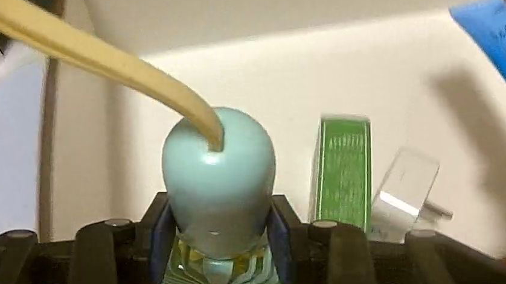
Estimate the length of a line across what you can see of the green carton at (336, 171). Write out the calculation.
Real size ≈ 3.3 cm
Opposite edges: (313, 170), (371, 174)
Size in the image = √((371 - 313)² + (174 - 170)²) = 58 px
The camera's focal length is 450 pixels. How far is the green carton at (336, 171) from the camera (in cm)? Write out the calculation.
Distance from the camera = focal length × real size / size in the image = 450 × 3.3 / 58 = 25.6 cm
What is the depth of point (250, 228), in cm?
13.0
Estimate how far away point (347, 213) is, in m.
0.227
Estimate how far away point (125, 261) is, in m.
0.101
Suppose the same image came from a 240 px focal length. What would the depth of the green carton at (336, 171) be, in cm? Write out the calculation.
Distance from the camera = focal length × real size / size in the image = 240 × 3.3 / 58 = 13.7 cm
